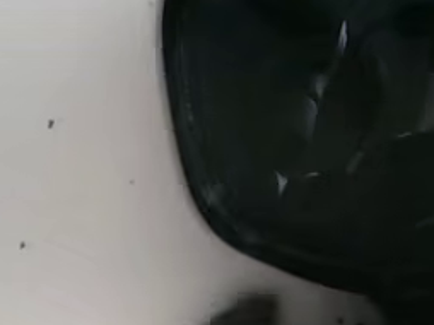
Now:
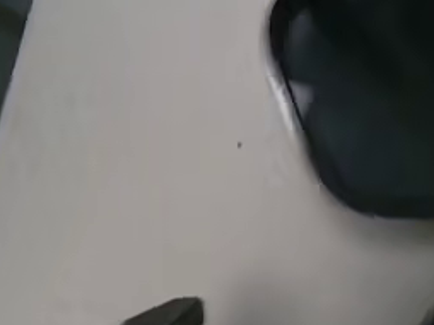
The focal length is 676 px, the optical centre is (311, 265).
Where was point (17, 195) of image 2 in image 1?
out of view
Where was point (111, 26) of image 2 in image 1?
out of view
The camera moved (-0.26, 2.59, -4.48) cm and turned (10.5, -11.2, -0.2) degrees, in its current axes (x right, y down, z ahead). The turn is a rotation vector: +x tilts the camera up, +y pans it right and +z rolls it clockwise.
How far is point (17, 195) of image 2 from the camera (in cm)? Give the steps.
Match in image 1: out of view, so can't triangulate
Estimated depth ≈ 16.6 cm
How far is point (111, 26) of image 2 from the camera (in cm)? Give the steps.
Match in image 1: out of view, so can't triangulate
Estimated depth ≈ 15.7 cm
